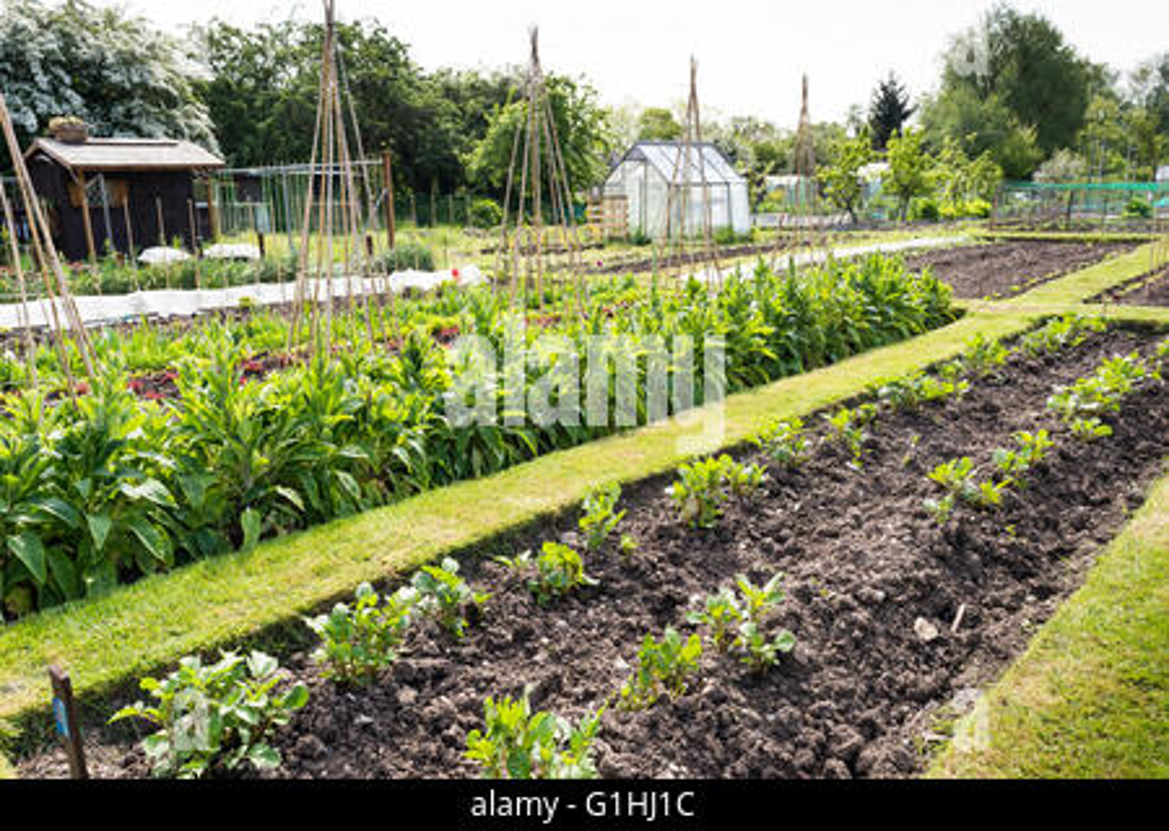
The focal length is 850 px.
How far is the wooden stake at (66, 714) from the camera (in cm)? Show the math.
Endpoints: (55, 665), (79, 778)
Physical span ≈ 26.7 cm
Apparent span = √((79 − 55)² + (778 − 665)²) = 116 px
Depth = focal length × physical span / apparent span = 850 × 26.7 / 116 = 195.6 cm
